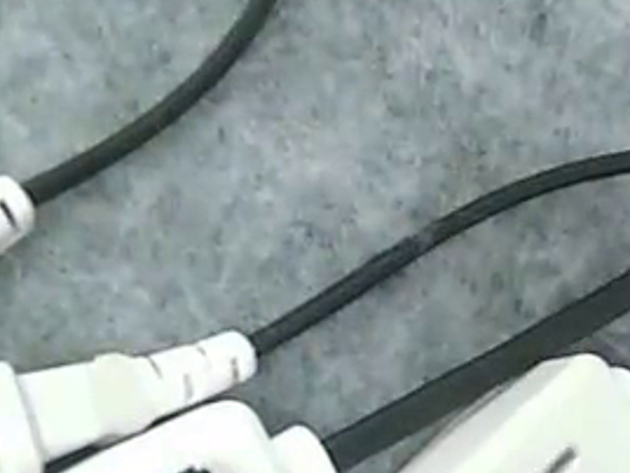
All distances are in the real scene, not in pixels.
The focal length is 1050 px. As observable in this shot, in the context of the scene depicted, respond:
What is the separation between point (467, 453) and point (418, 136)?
52mm

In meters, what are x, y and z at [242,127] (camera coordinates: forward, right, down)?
(0.156, -0.011, -0.016)

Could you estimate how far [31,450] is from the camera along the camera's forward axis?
0.386ft

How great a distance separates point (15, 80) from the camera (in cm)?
14.8

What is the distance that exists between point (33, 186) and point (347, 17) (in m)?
0.06

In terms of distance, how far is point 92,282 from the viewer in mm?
144

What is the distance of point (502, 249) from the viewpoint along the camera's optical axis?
0.17m

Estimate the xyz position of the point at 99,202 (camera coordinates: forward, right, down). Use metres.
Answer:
(0.147, -0.030, -0.005)

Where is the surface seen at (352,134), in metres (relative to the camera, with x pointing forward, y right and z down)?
(0.162, 0.006, -0.015)

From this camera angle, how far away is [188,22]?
0.16 m

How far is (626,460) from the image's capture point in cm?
14.2

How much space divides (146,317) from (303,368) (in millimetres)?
24

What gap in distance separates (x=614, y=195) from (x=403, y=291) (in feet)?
0.14

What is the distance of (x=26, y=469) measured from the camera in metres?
0.12

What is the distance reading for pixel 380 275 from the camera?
0.511ft

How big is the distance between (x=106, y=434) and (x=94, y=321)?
2.2cm

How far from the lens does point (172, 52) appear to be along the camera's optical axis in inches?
6.14
